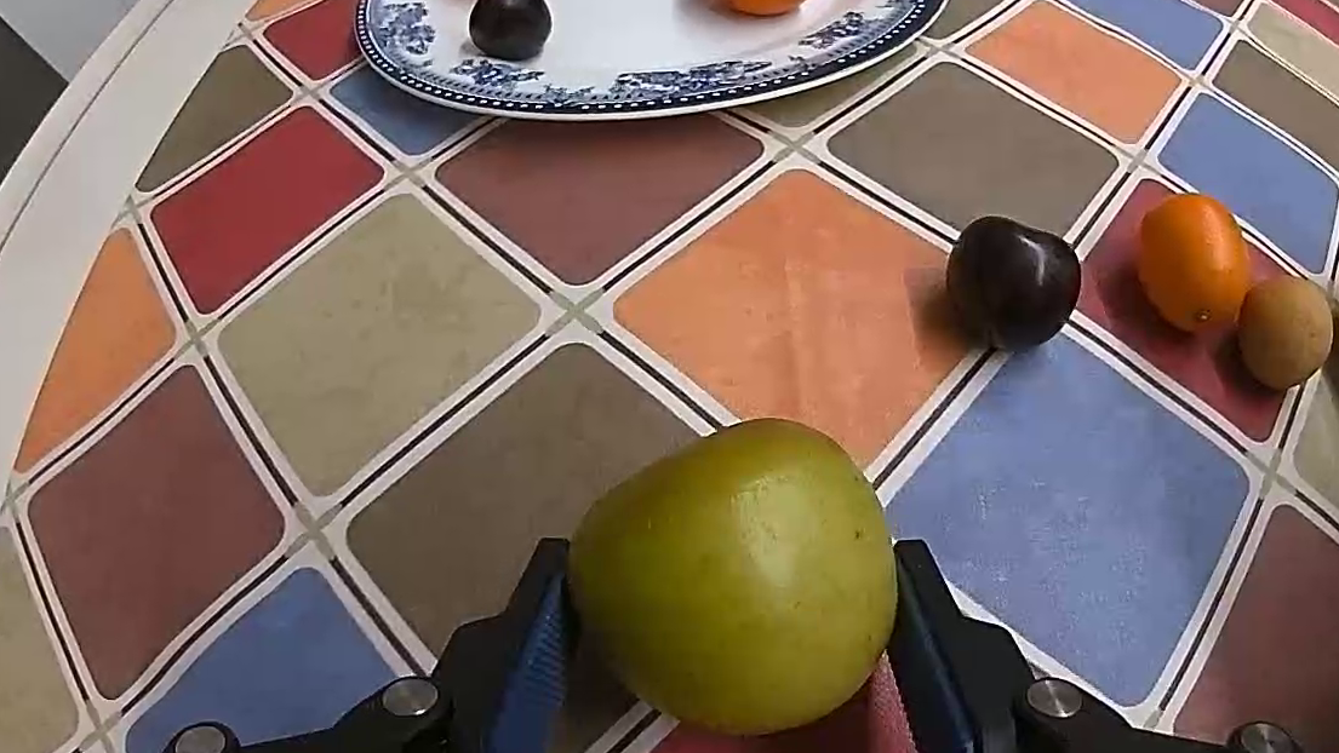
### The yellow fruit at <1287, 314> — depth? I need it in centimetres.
Roughly 14.1 centimetres.

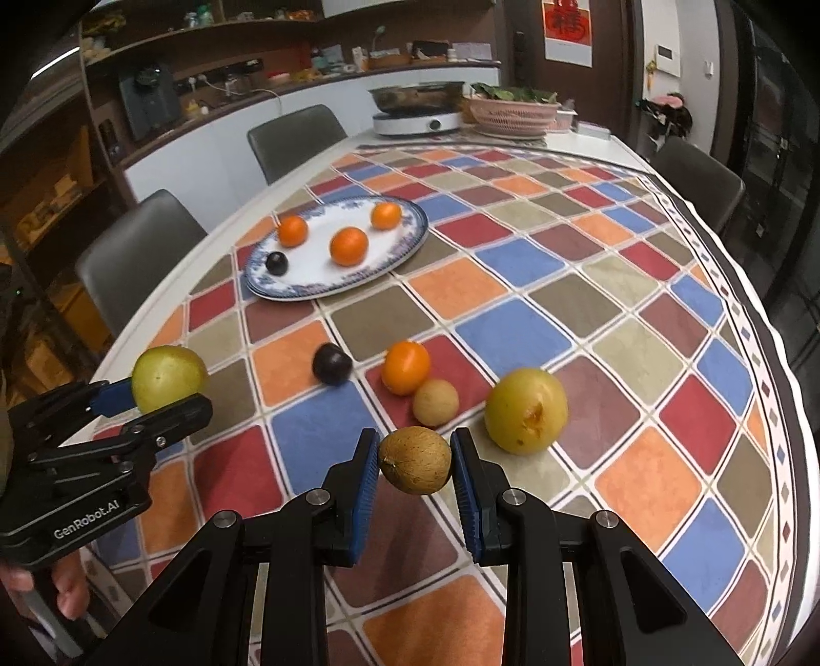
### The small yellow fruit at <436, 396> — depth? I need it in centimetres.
Roughly 17.7 centimetres.

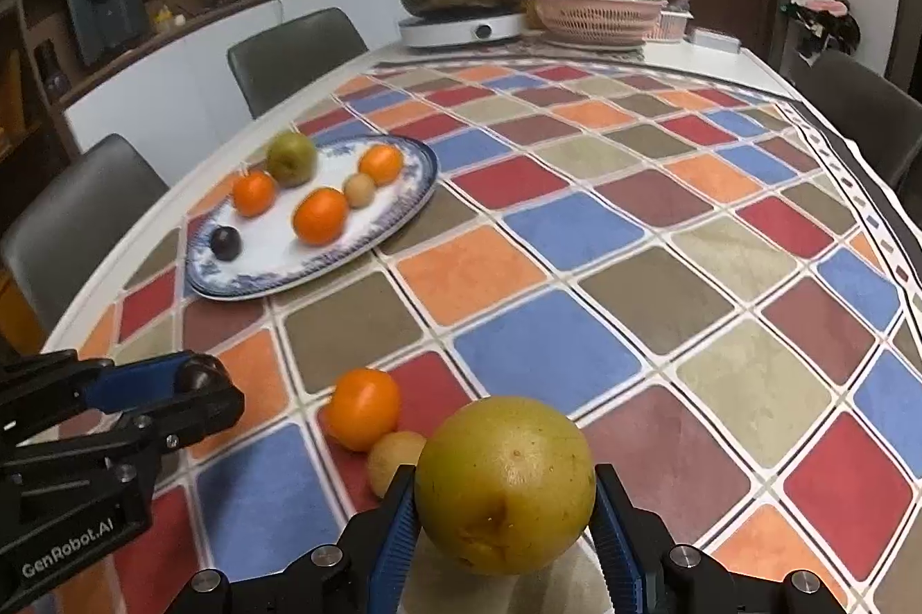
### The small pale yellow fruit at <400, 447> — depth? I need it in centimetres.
Roughly 15.0 centimetres.

